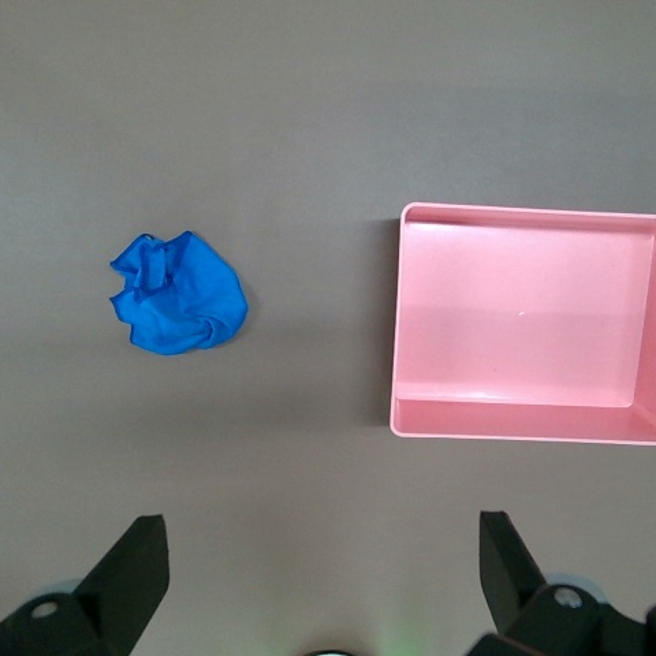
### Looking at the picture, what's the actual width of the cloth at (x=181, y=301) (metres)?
About 0.145 m across.

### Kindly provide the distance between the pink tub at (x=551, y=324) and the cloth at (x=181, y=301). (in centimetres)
Approximately 44.0 cm.

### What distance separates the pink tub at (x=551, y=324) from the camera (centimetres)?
It's roughly 63.6 cm from the lens.

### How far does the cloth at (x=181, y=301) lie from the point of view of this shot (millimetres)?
614 mm, roughly.

